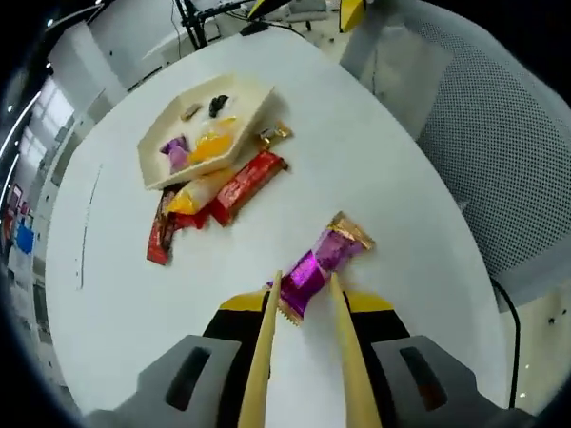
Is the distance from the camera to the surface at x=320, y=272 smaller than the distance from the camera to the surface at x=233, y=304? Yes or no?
no
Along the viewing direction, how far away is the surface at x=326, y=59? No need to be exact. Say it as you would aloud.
twenty-eight centimetres
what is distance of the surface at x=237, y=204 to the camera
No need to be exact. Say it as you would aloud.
eighteen centimetres
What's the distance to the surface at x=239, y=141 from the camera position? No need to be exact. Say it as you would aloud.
nineteen centimetres
